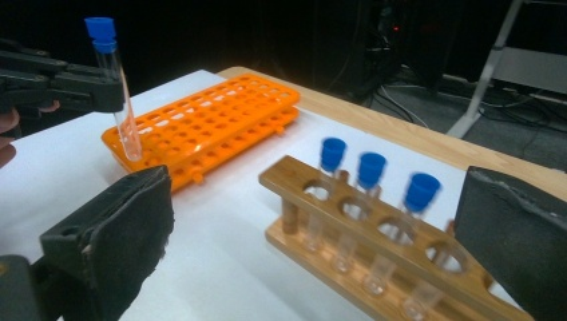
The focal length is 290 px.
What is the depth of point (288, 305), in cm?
23.1
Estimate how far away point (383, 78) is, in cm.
190.0
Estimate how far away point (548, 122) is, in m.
1.50
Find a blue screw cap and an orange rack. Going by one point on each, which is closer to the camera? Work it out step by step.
Blue screw cap: at (333, 149), depth: about 18.5 cm
Orange rack: at (197, 131), depth: about 34.8 cm
Depths: 18.5 < 34.8
Answer: blue screw cap
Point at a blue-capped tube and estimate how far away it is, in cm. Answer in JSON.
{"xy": [99, 23], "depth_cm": 18.6}
